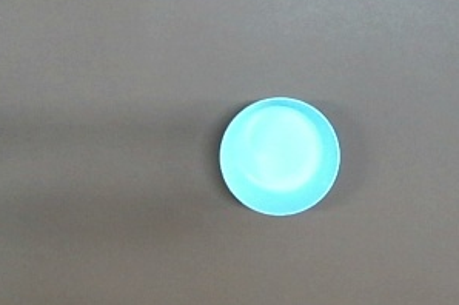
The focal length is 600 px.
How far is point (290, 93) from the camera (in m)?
0.63
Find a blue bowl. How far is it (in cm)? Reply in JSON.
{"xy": [281, 154], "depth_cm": 63.2}
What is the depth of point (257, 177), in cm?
63.6
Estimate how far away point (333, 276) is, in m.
0.66
